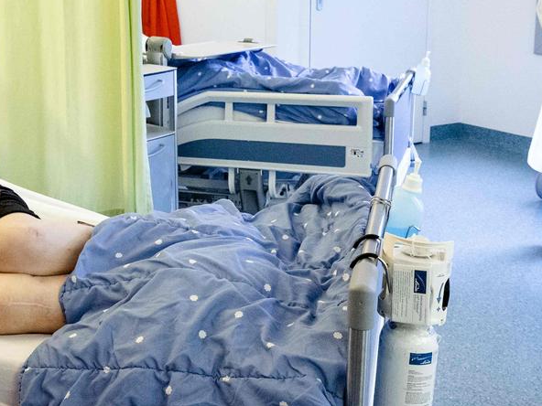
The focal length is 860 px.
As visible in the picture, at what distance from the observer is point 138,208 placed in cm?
296

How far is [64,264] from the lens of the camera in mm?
2000

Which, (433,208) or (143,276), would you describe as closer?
(143,276)

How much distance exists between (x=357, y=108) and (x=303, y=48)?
6.92 ft

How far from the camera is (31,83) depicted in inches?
119

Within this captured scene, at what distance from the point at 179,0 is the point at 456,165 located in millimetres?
2001

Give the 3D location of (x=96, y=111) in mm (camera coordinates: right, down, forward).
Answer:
(-611, -322, 2984)

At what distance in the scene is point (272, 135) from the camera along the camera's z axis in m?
3.35

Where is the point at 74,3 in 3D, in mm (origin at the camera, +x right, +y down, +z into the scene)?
(-666, -678, 2867)

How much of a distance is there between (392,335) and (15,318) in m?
0.80

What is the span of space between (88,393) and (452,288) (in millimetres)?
2134

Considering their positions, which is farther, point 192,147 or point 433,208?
point 433,208

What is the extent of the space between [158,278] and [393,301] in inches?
20.4

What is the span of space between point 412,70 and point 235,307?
202 cm

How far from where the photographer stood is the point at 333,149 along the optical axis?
3315 mm

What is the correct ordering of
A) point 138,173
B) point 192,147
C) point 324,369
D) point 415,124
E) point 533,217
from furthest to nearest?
point 415,124 → point 533,217 → point 192,147 → point 138,173 → point 324,369

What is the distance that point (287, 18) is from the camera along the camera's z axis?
5.04 metres

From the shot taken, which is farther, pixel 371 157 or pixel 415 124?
pixel 415 124

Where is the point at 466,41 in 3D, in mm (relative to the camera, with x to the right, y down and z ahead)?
(1347, -1114, 5887)

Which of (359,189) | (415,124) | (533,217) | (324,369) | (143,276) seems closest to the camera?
(324,369)

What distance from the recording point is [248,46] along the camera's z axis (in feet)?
12.6

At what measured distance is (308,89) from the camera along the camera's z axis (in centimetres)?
333

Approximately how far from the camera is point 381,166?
85.7 inches
